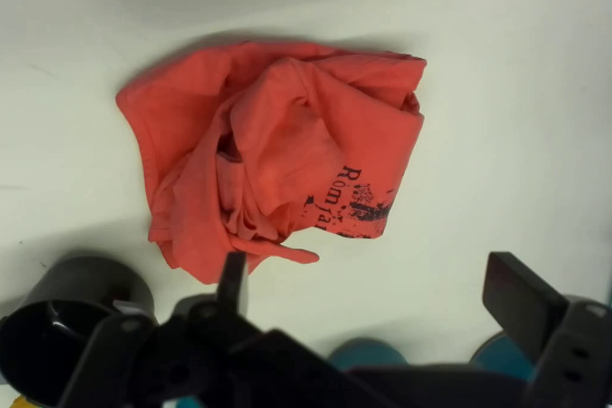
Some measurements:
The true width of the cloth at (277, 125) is 23.5cm.
